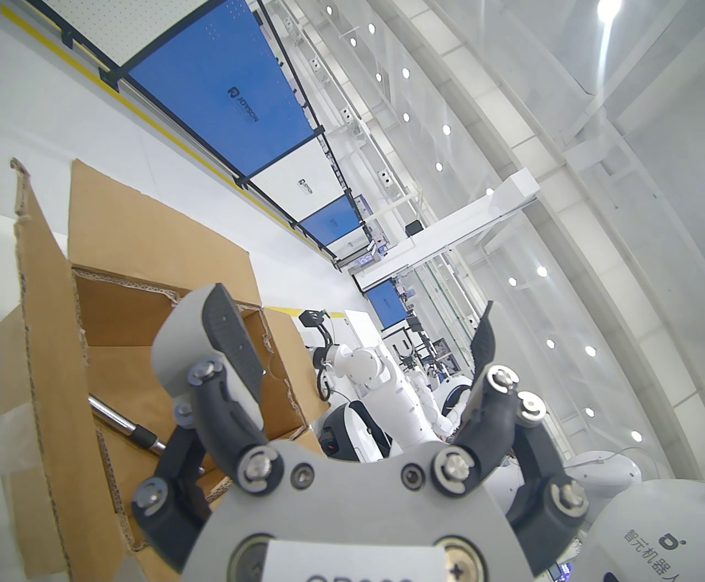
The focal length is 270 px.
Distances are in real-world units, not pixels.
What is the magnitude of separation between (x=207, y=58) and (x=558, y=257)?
6372 mm

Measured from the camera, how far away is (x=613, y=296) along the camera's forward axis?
4.419m

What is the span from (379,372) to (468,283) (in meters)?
7.710

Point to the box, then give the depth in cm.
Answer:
(153, 243), 31.4 cm

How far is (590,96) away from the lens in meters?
3.727

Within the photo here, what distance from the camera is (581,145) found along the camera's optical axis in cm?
421.0

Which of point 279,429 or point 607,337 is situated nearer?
point 279,429

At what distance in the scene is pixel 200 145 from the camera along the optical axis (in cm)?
226.2

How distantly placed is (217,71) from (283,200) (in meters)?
1.661

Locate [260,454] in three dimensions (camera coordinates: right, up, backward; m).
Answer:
(-0.024, -0.040, -0.063)

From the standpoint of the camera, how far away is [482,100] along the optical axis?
193.04 inches

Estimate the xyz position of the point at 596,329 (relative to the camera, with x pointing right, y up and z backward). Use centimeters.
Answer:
(494.7, -78.8, -523.2)

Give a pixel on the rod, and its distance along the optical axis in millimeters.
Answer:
(118,419), 314 millimeters

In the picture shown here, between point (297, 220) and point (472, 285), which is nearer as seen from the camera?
point (297, 220)

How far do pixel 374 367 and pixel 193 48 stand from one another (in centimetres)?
239.2

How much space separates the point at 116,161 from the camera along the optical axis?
4.335 feet

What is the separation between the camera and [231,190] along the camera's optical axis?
8.349ft

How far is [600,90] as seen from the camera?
3.554m

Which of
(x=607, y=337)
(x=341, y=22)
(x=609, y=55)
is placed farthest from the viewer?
(x=341, y=22)
